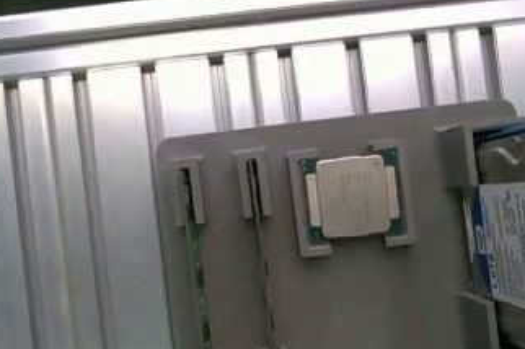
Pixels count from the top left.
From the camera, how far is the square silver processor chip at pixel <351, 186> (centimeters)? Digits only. 35.2
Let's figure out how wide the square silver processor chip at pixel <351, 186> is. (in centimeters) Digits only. 4.4
